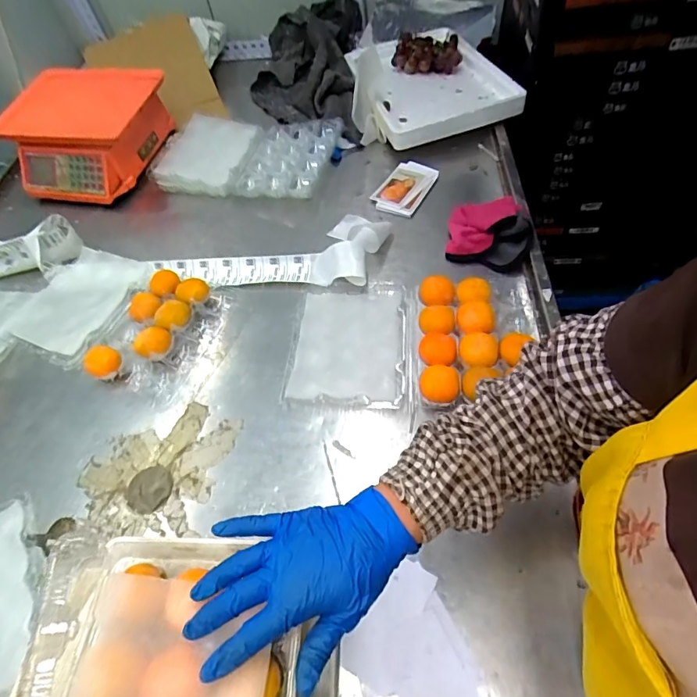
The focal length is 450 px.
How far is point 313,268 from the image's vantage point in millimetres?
748

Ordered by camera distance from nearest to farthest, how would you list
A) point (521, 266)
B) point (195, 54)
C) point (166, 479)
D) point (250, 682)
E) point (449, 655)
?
point (250, 682), point (449, 655), point (166, 479), point (521, 266), point (195, 54)

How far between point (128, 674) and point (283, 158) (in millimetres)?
796

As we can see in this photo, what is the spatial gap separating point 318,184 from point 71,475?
0.605 meters

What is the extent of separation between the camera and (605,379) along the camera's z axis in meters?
0.307

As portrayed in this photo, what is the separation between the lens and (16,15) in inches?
42.11

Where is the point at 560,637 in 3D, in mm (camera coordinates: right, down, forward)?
(212, 289, 451)

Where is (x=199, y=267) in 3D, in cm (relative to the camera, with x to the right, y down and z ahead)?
(-25.7, -14.0, 77.8)

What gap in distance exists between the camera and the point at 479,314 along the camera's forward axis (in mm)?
630

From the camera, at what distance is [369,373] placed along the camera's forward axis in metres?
0.642

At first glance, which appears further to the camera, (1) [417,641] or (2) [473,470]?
(1) [417,641]

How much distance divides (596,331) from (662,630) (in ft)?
0.616

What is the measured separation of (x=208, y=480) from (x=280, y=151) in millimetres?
622

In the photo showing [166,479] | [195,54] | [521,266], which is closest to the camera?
[166,479]

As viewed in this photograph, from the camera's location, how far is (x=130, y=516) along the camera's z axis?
1.838ft

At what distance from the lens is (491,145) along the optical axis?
0.870 m

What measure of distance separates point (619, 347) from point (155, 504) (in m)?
0.534

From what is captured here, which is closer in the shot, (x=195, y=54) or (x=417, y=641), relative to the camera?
(x=417, y=641)

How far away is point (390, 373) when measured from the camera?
2.060 feet

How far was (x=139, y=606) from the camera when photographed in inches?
13.92

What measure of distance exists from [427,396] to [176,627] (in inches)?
14.53

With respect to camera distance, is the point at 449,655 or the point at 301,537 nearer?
the point at 301,537

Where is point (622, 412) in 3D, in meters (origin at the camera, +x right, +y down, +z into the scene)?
(0.187, 0.044, 0.309)
